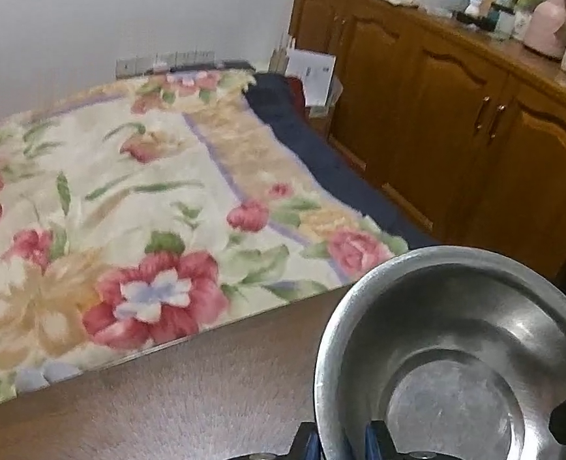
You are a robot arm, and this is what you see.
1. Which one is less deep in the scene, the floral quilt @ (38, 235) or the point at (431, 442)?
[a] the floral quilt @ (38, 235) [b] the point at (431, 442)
b
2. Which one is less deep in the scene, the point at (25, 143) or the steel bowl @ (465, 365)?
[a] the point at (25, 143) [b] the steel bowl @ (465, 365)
b
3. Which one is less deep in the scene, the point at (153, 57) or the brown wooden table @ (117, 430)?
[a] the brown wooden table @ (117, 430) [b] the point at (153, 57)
a
